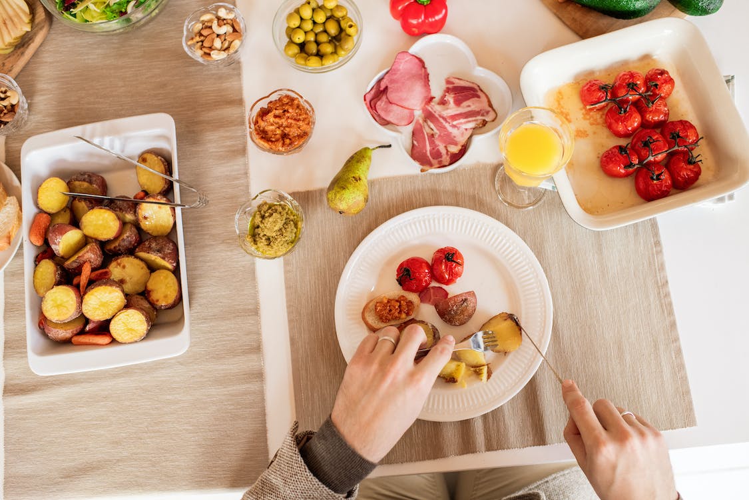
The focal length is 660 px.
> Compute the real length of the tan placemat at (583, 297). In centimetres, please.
46.8 centimetres
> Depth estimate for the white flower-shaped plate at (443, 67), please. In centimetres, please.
82.0 centimetres
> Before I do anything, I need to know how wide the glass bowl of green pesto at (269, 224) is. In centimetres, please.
8.3 centimetres
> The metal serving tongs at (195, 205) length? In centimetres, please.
18.0 centimetres
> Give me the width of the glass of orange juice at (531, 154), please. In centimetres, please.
7.9 centimetres
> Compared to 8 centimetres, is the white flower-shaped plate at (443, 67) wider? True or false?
true
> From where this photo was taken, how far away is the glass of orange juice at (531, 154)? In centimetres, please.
75.5 centimetres
